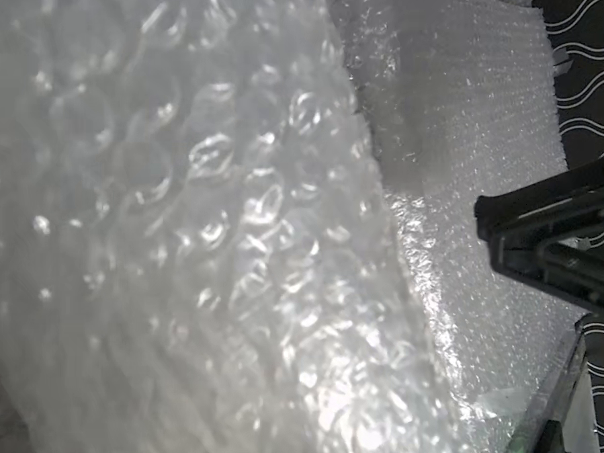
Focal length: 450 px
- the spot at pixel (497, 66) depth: 40.6 cm
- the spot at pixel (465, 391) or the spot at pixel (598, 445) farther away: The spot at pixel (598, 445)
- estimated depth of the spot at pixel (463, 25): 35.6 cm
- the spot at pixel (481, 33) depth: 38.1 cm
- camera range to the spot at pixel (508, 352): 37.3 cm
